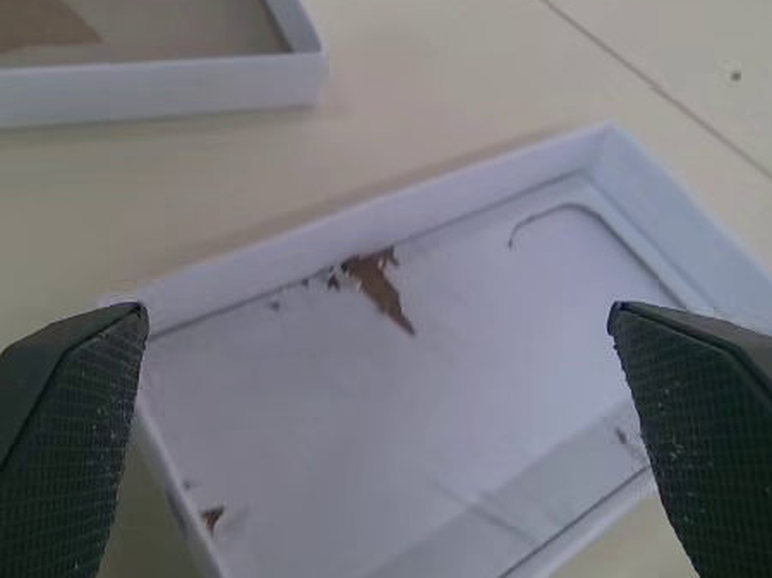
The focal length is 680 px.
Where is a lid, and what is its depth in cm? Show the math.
Location: (467, 467)
Endpoints: (325, 219), (577, 549)
Size in pixels = sqrt((577 - 325)**2 + (549 - 219)**2) = 415 px
Actual size ~ 10.8 cm
Distance = focal length * actual size / size in pixels = 680 * 10.8 / 415 = 17.7 cm
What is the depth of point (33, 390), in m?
0.069
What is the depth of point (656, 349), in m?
0.091
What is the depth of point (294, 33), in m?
0.264
